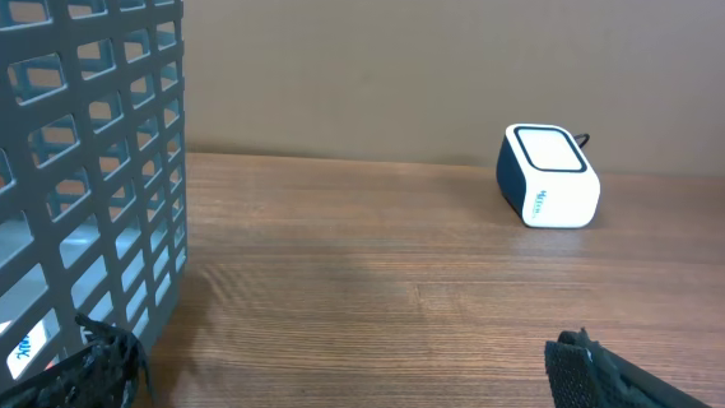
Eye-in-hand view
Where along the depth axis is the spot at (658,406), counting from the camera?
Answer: Around 6.5 cm.
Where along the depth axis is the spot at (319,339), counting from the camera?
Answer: Around 31.9 cm.
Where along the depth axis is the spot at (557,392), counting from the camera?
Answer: Around 9.4 cm.
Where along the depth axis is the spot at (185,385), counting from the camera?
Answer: Around 27.3 cm.
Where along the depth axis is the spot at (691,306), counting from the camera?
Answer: Around 39.4 cm.
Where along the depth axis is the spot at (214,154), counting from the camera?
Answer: Around 60.3 cm.
